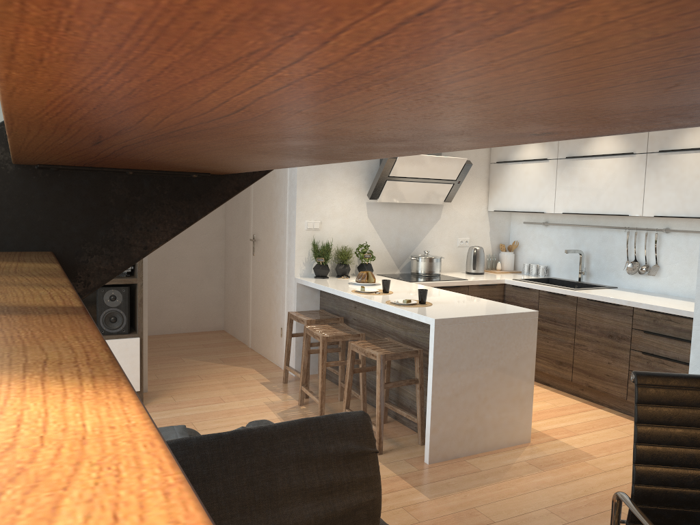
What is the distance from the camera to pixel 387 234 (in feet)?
18.2

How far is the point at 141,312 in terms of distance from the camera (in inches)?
167

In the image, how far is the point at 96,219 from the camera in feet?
3.00

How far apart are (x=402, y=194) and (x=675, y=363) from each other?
2.53 metres

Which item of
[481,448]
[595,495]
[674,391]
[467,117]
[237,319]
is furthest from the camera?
[237,319]

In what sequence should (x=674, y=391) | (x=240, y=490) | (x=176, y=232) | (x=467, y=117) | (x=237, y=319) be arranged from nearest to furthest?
(x=467, y=117) → (x=176, y=232) → (x=240, y=490) → (x=674, y=391) → (x=237, y=319)

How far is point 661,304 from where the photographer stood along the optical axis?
4.21 m

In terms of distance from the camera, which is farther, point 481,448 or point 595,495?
point 481,448

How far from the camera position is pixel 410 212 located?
563 centimetres

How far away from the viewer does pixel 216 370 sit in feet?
17.4

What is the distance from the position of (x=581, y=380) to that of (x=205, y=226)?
13.7 feet

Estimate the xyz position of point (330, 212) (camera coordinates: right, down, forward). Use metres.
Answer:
(-0.17, -0.43, 5.24)

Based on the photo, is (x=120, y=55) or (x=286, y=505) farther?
(x=286, y=505)

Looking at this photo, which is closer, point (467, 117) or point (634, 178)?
point (467, 117)

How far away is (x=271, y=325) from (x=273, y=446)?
4375 millimetres

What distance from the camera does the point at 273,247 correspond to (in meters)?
5.56

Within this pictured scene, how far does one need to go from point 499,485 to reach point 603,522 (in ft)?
1.80

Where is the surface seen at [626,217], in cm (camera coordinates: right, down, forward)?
(230, -38, 505)

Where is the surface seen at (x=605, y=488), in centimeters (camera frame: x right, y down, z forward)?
(137, 121, 325)

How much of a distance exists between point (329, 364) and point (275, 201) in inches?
76.5

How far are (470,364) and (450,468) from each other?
60cm

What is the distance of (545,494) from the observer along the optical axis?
316 cm

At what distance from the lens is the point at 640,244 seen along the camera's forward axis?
4938 millimetres
